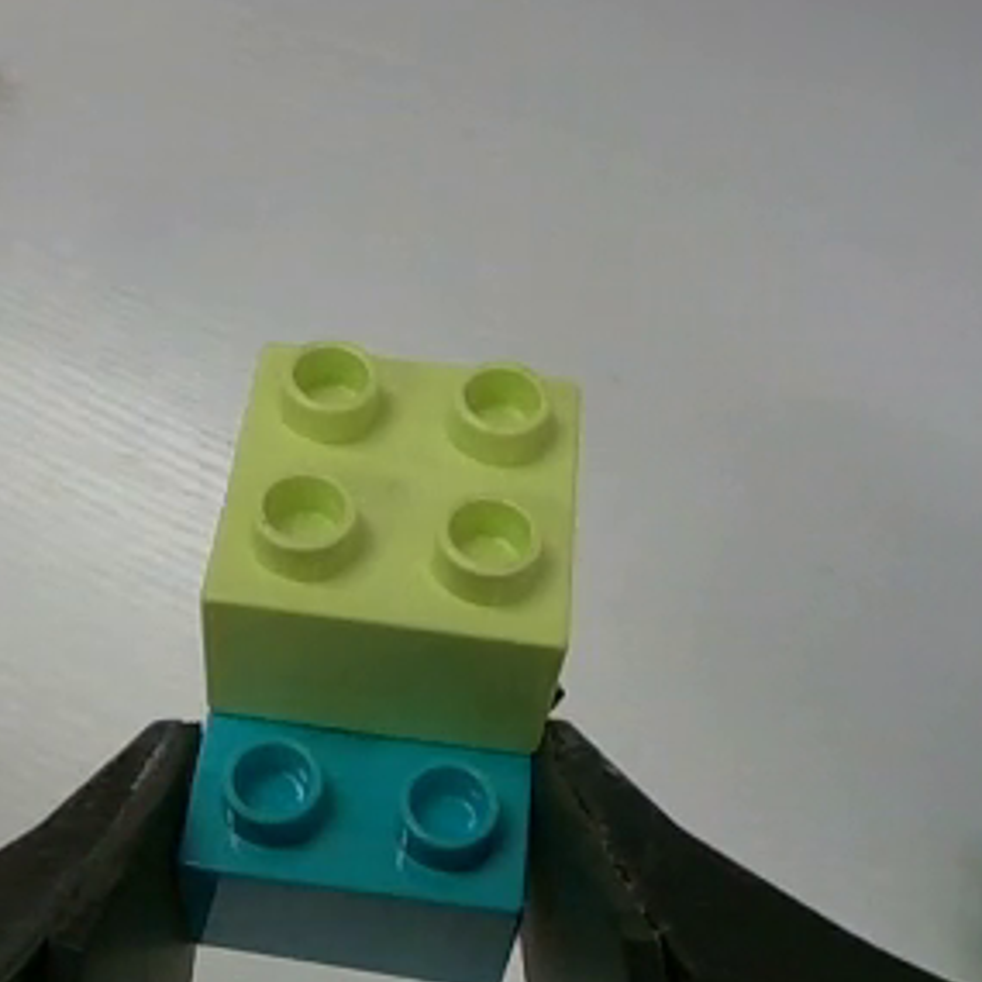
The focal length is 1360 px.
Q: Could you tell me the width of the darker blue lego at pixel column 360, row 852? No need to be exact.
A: around 0.03 m
